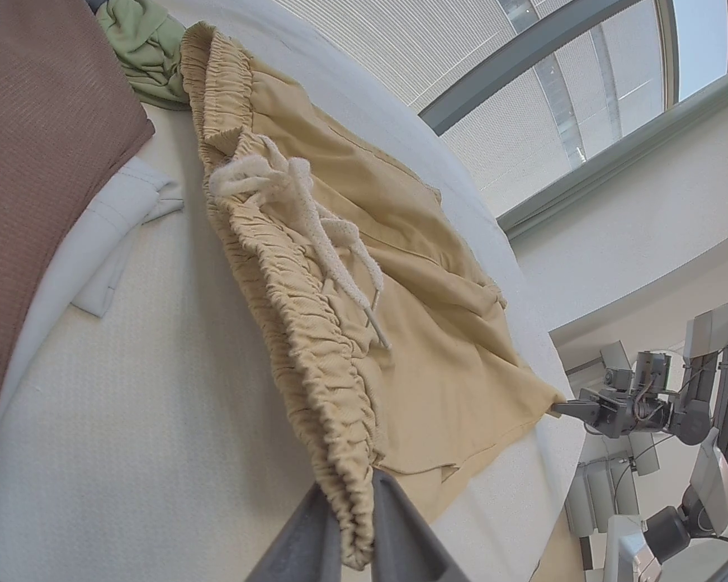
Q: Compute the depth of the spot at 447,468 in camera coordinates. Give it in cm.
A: About 18 centimeters from the camera.
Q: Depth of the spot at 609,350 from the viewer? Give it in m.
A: 1.79 meters.
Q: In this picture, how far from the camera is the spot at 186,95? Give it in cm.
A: Its depth is about 17 centimeters.
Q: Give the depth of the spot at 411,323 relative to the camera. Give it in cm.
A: 22 centimeters or so.
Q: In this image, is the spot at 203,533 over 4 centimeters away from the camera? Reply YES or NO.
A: YES
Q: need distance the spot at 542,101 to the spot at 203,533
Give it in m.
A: It's about 1.91 meters.
